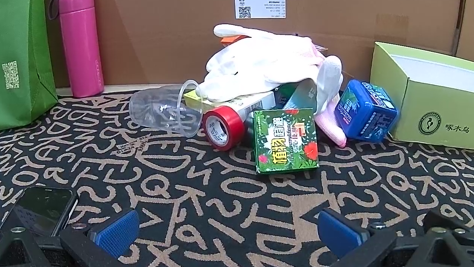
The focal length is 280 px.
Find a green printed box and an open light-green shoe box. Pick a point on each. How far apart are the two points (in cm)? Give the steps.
Green printed box: pixel (286, 140), depth: about 24.9 cm
Open light-green shoe box: pixel (458, 124), depth: about 26.9 cm
Offset in the image plane: about 23.8 cm
Depth offset = 26.9 - 24.9 = 2.0 cm
Straight-line distance = sqrt(offset in the image plane^2 + depth offset^2) = sqrt(23.8^2 + 2.0^2) = 23.9 cm
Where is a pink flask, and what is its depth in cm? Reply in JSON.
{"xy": [79, 41], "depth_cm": 35.7}
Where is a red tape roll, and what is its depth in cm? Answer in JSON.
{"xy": [224, 126], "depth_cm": 26.9}
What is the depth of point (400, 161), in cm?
27.1
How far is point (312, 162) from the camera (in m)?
0.249
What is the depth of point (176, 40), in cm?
41.2
